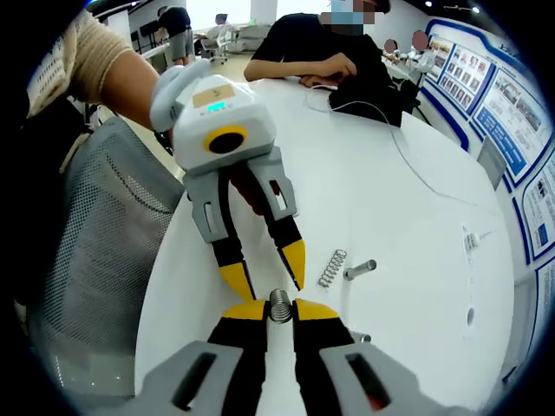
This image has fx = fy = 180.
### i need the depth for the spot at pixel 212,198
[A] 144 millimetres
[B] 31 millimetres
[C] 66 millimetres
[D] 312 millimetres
[A] 144 millimetres

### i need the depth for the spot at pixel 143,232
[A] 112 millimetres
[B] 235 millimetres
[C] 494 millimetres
[B] 235 millimetres

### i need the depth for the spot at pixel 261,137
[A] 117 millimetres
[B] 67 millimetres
[A] 117 millimetres

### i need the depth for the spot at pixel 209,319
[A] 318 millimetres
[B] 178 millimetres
[B] 178 millimetres

